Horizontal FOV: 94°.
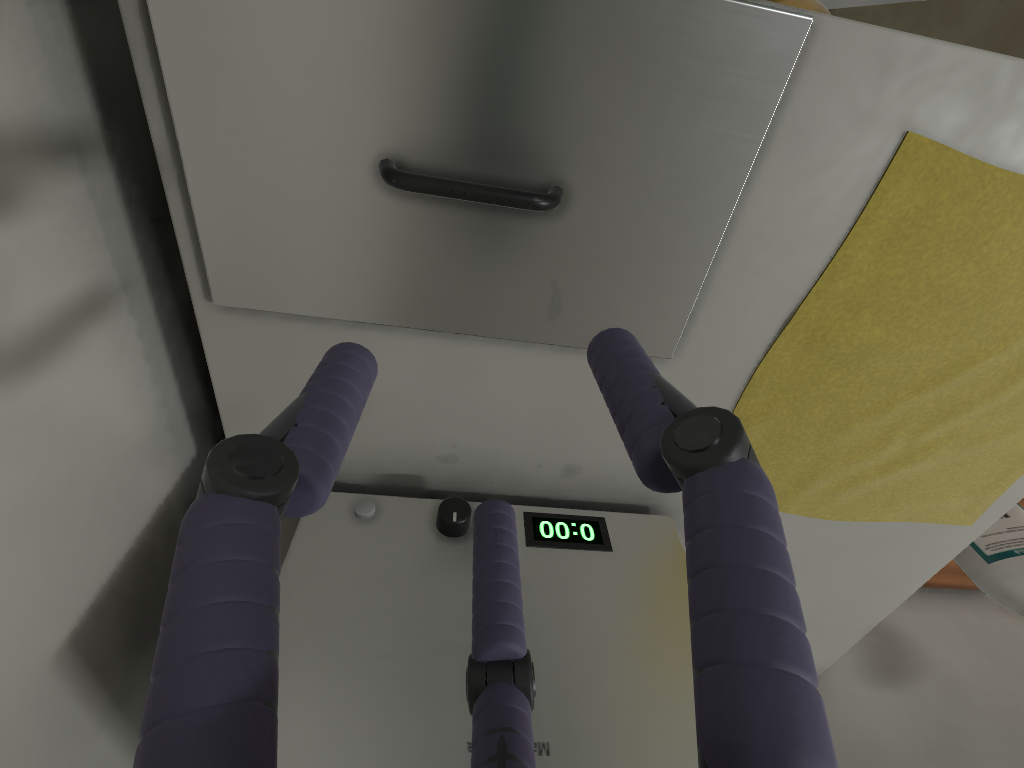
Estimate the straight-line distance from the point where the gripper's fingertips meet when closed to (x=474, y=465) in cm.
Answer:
21.8

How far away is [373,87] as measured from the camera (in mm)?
201

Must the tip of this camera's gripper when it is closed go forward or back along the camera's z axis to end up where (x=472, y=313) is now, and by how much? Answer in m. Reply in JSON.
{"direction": "forward", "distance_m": 0.136}

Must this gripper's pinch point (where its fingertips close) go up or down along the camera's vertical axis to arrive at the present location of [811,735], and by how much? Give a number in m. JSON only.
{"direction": "down", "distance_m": 0.022}

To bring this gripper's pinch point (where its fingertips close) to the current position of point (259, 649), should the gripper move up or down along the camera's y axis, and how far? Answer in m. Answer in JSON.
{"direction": "down", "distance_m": 0.019}

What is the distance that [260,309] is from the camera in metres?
0.258

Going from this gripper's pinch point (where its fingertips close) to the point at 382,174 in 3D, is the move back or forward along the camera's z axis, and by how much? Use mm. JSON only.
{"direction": "forward", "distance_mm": 77}

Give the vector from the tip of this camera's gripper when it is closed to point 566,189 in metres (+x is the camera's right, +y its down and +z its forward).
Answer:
(0.033, -0.107, 0.099)

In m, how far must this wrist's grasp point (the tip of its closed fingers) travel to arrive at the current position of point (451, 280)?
0.144

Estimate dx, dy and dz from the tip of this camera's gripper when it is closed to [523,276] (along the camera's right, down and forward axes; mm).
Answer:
(13, -71, 124)

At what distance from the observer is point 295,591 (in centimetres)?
27.4

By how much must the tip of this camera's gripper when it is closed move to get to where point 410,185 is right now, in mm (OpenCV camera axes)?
(-36, -98, 73)

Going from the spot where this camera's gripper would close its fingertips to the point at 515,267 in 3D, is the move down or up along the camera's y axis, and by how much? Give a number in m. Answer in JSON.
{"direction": "up", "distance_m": 0.075}

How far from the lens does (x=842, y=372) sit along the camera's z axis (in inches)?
12.08

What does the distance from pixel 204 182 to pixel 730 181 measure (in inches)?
9.73

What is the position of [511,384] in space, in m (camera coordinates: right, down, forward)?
(0.000, 0.000, 0.302)

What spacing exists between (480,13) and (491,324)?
0.139 meters

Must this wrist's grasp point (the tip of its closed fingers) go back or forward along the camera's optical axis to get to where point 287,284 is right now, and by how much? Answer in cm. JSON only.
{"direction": "forward", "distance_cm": 12.1}

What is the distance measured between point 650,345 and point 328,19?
0.713 ft

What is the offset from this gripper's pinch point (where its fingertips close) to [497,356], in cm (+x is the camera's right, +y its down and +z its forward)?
(-0.2, -3.1, 16.0)
